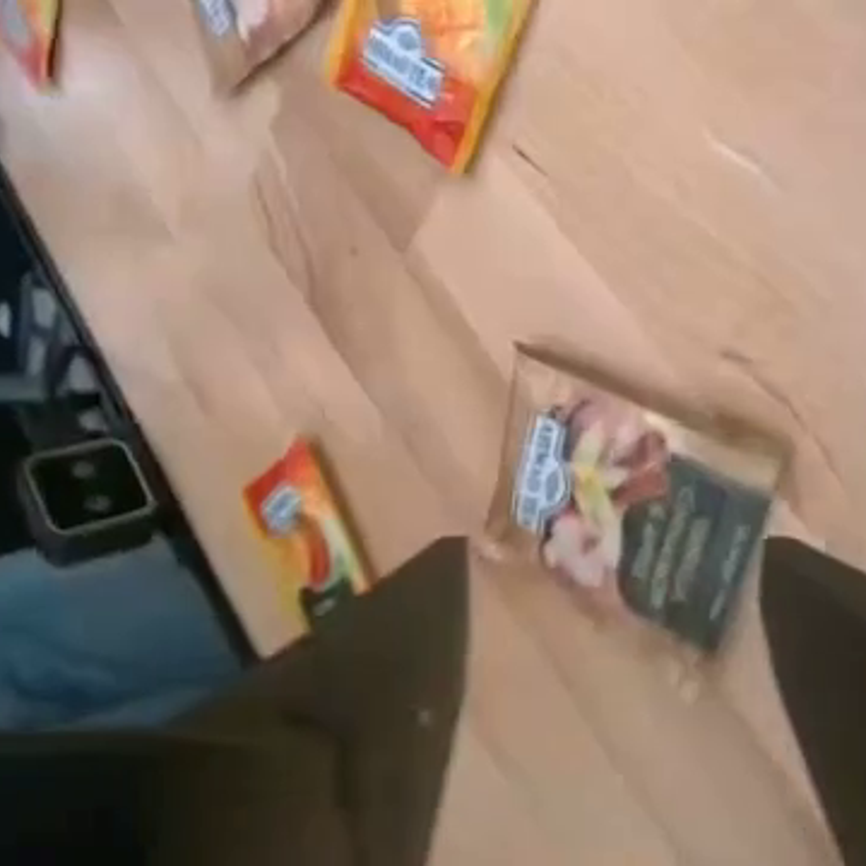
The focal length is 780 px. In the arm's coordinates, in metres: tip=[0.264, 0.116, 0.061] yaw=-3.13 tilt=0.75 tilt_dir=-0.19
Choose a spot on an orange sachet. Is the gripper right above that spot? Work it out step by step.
Orange sachet: at (419, 49)
Spot straight below the gripper: (829, 474)
Offset right in the picture ~ -0.116 m
Offset up in the picture ~ 0.097 m
Picture right, in the arm's axes = (cos(yaw), sin(yaw)) = (cos(-3.13), sin(-3.13)) = (-1.000, -0.012)
Picture up, in the arm's axes = (-sin(yaw), cos(yaw)) = (0.012, -1.000)
Move = offset right * picture right + offset up * picture up = -0.116 * (-1.000, -0.012) + 0.097 * (0.012, -1.000) = (0.117, -0.096) m
Target = tip + move = (0.264, 0.116) + (0.117, -0.096) = (0.381, 0.020) m
Length of the move = sqrt(0.117**2 + (-0.096)**2) = 0.151 m
Lined up (within 0.02 m)? 0.151 >= 0.02, so no
